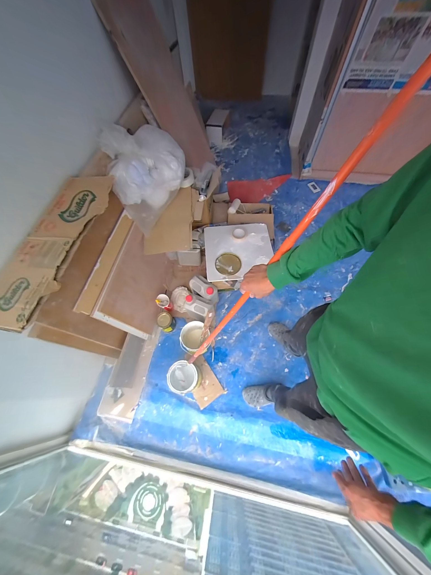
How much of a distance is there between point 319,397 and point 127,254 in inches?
43.25

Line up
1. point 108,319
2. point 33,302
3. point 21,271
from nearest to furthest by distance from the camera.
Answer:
point 33,302 < point 21,271 < point 108,319

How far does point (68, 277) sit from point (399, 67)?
2.37 meters

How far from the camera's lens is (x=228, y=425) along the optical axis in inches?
45.90

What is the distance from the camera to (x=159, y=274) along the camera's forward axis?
1477 mm

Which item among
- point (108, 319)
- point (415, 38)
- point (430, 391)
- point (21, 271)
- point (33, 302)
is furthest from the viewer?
point (415, 38)

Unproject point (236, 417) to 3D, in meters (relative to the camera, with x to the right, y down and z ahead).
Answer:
(0.126, 0.752, 1.178)

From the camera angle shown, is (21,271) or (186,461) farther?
(186,461)

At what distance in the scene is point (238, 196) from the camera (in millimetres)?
2110

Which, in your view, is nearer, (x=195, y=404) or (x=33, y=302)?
(x=33, y=302)

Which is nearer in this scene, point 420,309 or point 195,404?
point 420,309

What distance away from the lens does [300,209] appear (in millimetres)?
1916

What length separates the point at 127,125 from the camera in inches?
49.88

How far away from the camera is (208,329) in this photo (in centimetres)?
119.5

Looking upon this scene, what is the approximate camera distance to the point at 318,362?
41.9 cm

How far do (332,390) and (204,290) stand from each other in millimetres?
996

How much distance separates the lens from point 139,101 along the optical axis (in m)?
1.24

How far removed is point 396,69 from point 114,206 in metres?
2.04

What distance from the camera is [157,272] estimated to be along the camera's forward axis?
1.46 metres

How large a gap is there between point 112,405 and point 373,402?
1.44 m

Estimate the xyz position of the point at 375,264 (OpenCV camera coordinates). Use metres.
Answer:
(0.228, -0.033, 0.287)

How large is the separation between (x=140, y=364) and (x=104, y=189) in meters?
1.04

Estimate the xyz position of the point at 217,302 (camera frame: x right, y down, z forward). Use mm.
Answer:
(16, 108, 1484)
